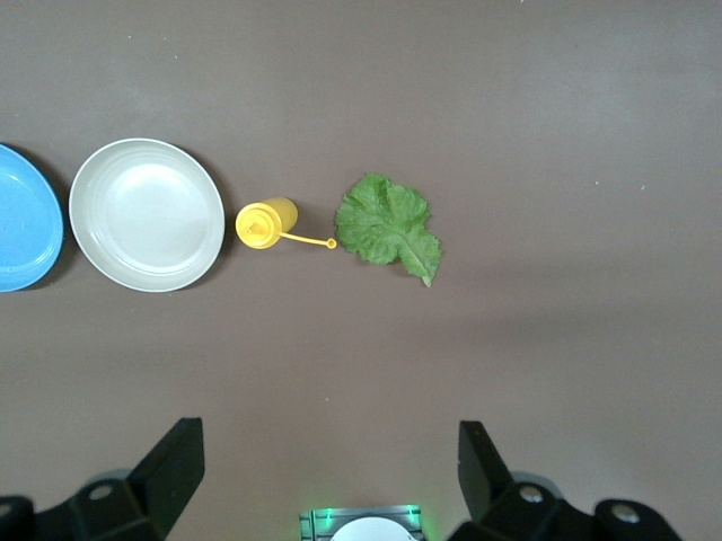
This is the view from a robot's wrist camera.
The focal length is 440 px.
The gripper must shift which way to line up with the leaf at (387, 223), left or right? right
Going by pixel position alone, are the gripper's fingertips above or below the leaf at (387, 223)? below
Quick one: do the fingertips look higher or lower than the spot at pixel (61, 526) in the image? higher
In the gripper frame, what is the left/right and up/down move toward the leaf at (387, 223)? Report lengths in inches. right: 1.8 inches, up: 3.0 inches
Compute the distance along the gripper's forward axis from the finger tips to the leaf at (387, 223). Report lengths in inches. approximately 16.8 inches
